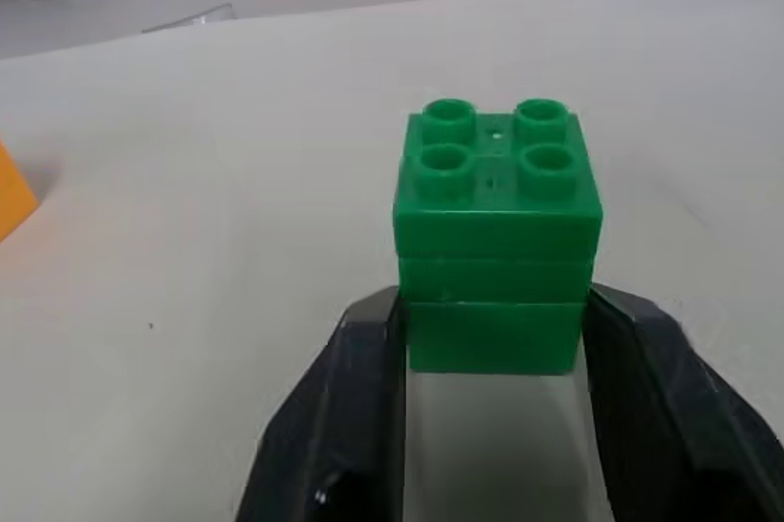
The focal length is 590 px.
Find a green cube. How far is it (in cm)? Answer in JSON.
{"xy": [496, 232], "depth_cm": 8.8}
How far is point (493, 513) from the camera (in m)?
0.09
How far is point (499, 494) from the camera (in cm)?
9.2
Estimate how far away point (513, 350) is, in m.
0.10
